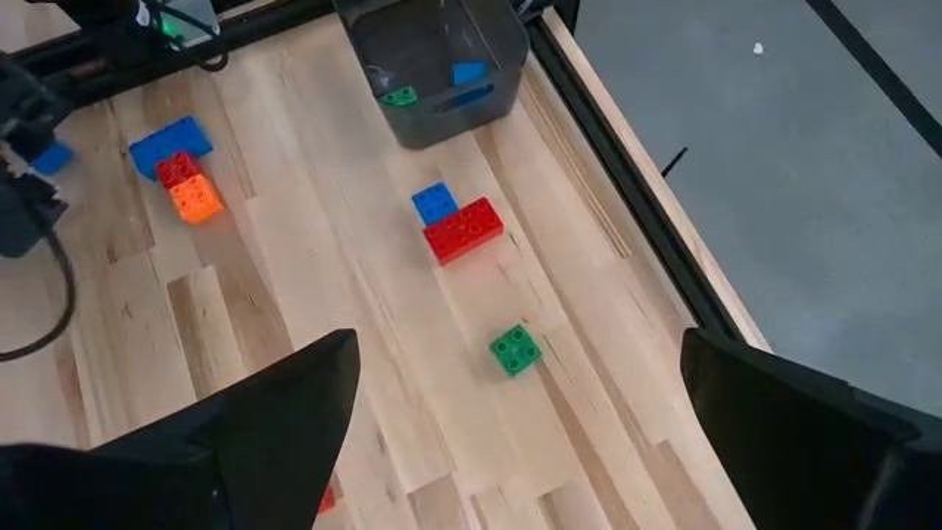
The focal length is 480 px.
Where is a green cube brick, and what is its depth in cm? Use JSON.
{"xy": [514, 349], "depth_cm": 38.3}
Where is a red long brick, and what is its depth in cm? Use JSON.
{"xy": [464, 230], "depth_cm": 41.4}
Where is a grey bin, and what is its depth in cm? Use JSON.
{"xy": [442, 66], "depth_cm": 48.3}
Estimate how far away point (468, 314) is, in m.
0.41
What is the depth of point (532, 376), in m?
0.40
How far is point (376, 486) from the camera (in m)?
0.37
